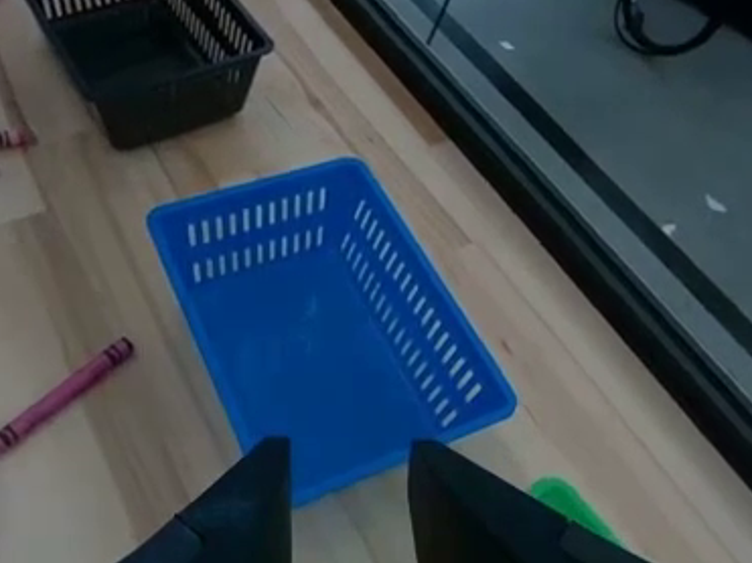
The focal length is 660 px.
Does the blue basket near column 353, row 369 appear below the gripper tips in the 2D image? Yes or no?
No.

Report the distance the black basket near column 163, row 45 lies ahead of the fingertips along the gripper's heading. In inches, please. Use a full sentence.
Projected onto the approach axis, the distance from the fingertips to the black basket near column 163, row 45 comes to 15.6 in.

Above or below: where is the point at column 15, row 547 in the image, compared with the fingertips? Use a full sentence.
In the image, the point at column 15, row 547 is below the fingertips.

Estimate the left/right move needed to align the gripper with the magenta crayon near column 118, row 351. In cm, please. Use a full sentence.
Relative to the jaws, the side-to-side position of the magenta crayon near column 118, row 351 is 9.7 cm to the left.

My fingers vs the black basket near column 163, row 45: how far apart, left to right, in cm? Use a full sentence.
The lateral move that lines the hand up with the black basket near column 163, row 45 is 10.0 cm to the left.

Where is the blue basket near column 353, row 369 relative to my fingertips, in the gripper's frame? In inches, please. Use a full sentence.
Move 0.8 in to the right, 2.8 in down and 8.5 in forward.

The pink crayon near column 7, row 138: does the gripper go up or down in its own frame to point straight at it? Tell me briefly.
You'd move up.

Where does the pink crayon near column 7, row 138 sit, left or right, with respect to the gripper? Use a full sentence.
In the photo, the pink crayon near column 7, row 138 is found to the left of the gripper.

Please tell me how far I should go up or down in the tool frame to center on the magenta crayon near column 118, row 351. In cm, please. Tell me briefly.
You'd move 5.8 cm down.

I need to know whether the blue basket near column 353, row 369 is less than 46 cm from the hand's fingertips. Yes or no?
Yes

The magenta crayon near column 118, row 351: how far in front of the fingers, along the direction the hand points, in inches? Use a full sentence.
The gripper's remaining advance to be level with the magenta crayon near column 118, row 351 is 8.2 in.

